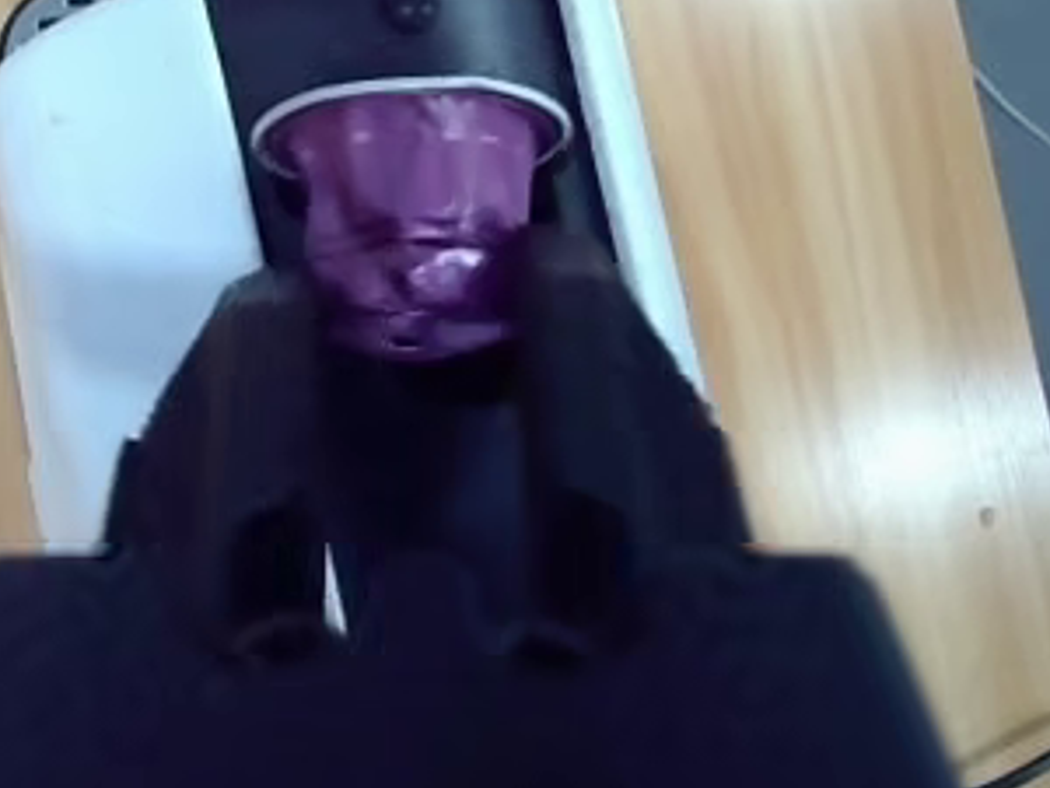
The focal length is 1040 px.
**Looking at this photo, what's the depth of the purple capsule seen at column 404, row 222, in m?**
Around 0.108 metres.

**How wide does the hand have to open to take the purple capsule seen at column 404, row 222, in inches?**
Around 1.0 inches.

